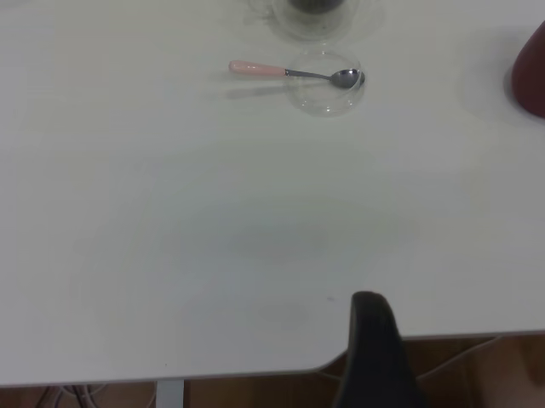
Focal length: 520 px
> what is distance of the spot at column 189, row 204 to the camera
52.2 centimeters
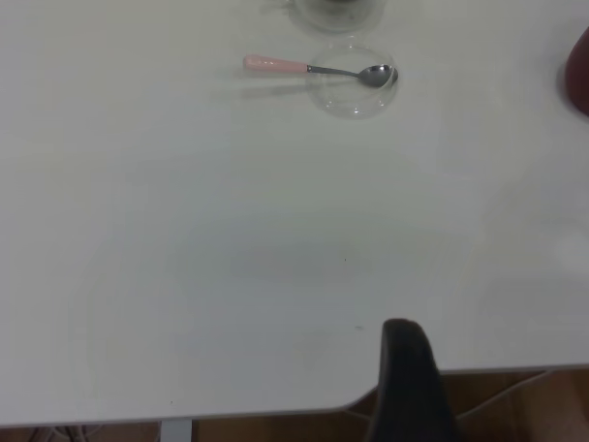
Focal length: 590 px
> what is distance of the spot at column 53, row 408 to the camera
45.6 centimeters
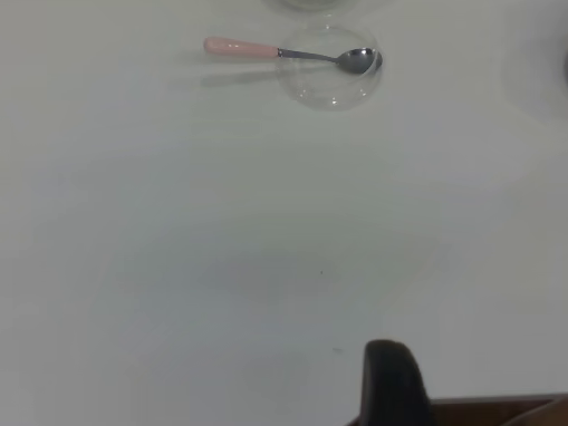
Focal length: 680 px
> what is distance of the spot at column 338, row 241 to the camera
51.5 centimeters
